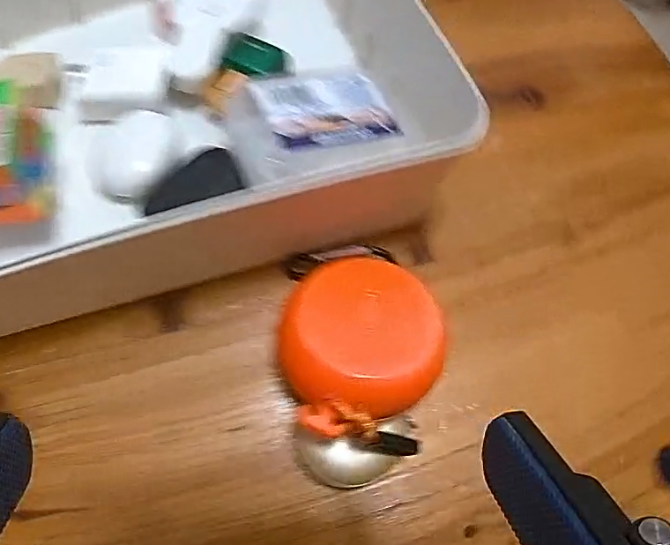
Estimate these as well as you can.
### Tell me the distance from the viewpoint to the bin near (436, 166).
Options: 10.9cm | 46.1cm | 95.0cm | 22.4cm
22.4cm

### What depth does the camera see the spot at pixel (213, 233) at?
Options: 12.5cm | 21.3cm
21.3cm

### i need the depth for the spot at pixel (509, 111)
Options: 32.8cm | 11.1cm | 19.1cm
32.8cm

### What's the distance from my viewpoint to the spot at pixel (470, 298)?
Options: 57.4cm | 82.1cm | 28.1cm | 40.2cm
28.1cm

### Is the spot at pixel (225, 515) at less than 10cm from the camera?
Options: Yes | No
No

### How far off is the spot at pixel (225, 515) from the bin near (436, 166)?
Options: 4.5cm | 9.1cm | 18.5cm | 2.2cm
18.5cm

